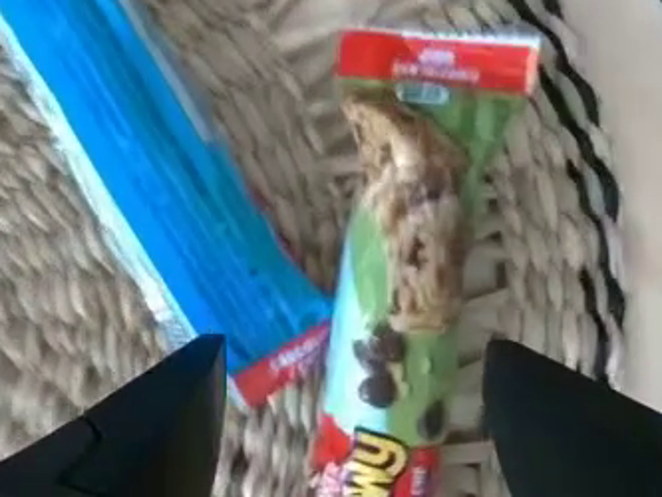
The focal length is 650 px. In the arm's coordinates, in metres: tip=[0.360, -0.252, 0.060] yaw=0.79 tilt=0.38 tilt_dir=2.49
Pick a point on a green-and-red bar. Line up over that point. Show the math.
Green-and-red bar: at (390, 338)
Where the gripper would land: (365, 356)
Offset right in the picture: about 0.005 m
Offset up in the picture: about 0.004 m
Picture right, in the arm's axes = (cos(yaw), sin(yaw)) = (cos(0.79), sin(0.79)) = (0.704, 0.710)
Picture up, in the arm's axes = (-sin(yaw), cos(yaw)) = (-0.710, 0.704)
Move = offset right * picture right + offset up * picture up = 0.005 * (0.704, 0.710) + 0.004 * (-0.710, 0.704) = (0.001, 0.006) m
Goal = tip + move = (0.360, -0.252) + (0.001, 0.006) = (0.361, -0.246) m
Distance to move = sqrt(0.001^2 + 0.006^2) = 0.006 m
Already lined up (within 0.02 m)? 0.006 < 0.02, so yes
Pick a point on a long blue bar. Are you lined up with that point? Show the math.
Long blue bar: at (112, 124)
Where the gripper would land: (365, 356)
Offset right in the picture: about -0.053 m
Offset up in the picture: about 0.048 m
Picture right, in the arm's axes = (cos(yaw), sin(yaw)) = (cos(0.79), sin(0.79)) = (0.704, 0.710)
Picture up, in the arm's axes = (-sin(yaw), cos(yaw)) = (-0.710, 0.704)
Move = offset right * picture right + offset up * picture up = -0.053 * (0.704, 0.710) + 0.048 * (-0.710, 0.704) = (-0.071, -0.004) m
Goal = tip + move = (0.360, -0.252) + (-0.071, -0.004) = (0.289, -0.256) m
Distance to move = sqrt((-0.071)^2 + (-0.004)^2) = 0.071 m
Lined up (within 0.02 m)? 0.071 >= 0.02, so no
